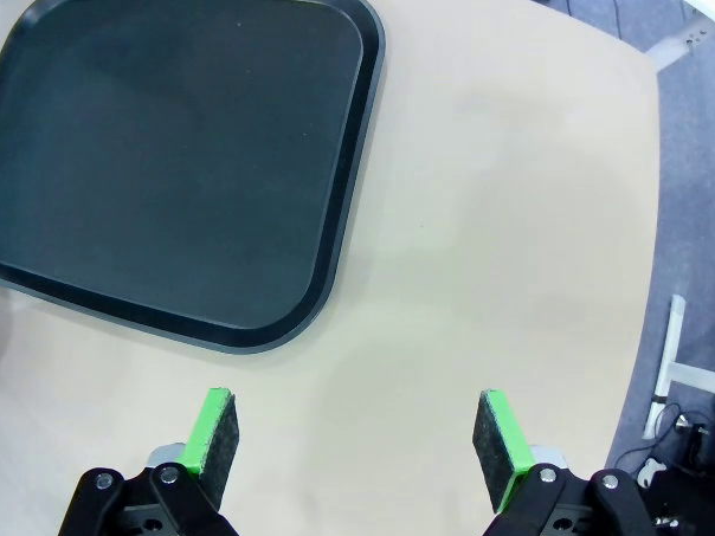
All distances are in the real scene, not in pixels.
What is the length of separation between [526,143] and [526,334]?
0.138 m

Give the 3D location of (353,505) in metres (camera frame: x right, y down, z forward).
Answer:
(-0.003, 0.169, 0.273)

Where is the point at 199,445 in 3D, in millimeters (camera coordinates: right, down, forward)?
(-40, 45, 97)

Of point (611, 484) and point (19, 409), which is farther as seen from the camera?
point (19, 409)

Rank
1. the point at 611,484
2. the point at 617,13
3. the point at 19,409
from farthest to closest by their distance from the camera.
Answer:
the point at 617,13, the point at 19,409, the point at 611,484

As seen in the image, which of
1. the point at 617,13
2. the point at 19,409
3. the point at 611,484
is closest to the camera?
the point at 611,484

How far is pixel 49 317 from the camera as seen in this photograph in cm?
26.5

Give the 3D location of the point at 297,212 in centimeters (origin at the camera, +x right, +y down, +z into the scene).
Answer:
(-3.8, -3.6, 27.2)

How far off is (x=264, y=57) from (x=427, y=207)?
15.8cm

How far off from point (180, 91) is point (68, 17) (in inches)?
6.40

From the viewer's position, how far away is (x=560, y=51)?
29.2cm

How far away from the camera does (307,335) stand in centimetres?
27.5

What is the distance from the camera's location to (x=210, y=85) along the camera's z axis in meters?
0.272

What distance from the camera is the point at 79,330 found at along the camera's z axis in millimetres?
266

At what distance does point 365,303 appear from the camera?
277 mm

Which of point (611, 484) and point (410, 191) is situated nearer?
point (611, 484)

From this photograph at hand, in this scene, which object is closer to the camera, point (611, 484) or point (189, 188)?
point (611, 484)

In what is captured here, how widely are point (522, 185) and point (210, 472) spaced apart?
0.270m

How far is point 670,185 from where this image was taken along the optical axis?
3.999ft

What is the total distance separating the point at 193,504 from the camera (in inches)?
2.98

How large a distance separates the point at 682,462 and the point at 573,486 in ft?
5.849

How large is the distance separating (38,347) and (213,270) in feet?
0.546

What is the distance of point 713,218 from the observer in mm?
1239
